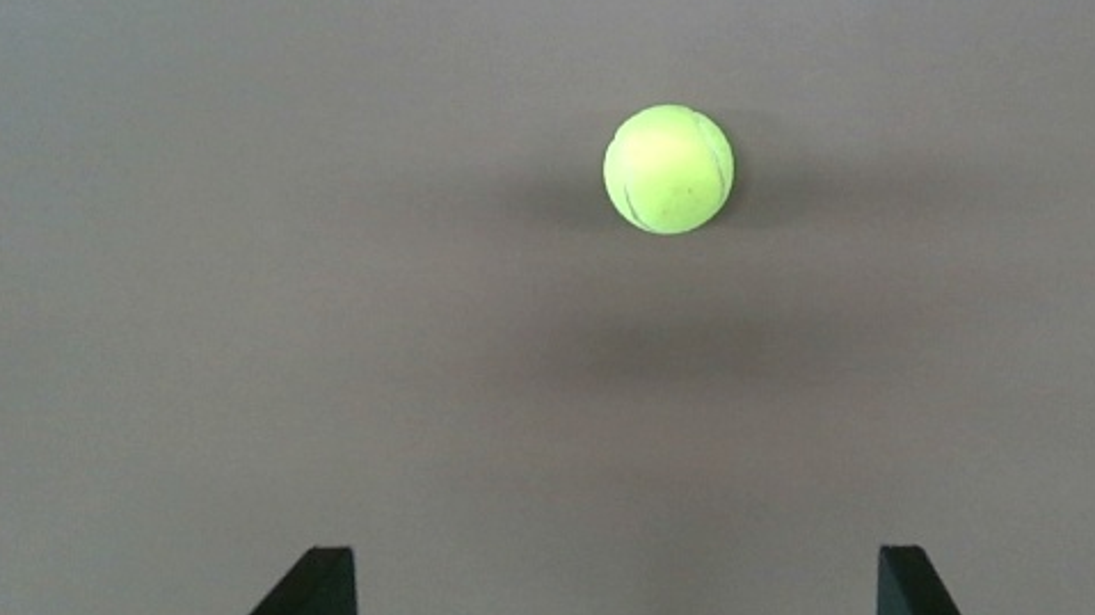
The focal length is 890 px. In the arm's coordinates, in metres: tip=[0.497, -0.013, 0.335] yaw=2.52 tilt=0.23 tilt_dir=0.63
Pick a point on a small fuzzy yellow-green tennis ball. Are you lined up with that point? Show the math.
Small fuzzy yellow-green tennis ball: at (666, 161)
Going straight down, the gripper lands at: (697, 180)
Offset right in the picture ~ -0.015 m
Offset up in the picture ~ 0.010 m
Picture right, in the arm's axes = (cos(yaw), sin(yaw)) = (cos(2.52), sin(2.52)) = (-0.813, 0.582)
Picture up, in the arm's axes = (-sin(yaw), cos(yaw)) = (-0.582, -0.813)
Move = offset right * picture right + offset up * picture up = -0.015 * (-0.813, 0.582) + 0.010 * (-0.582, -0.813) = (0.006, -0.017) m
Goal = tip + move = (0.497, -0.013) + (0.006, -0.017) = (0.503, -0.030) m
Distance to move = sqrt(0.006**2 + (-0.017)**2) = 0.018 m
Lined up (within 0.02 m)? 0.018 < 0.02, so yes
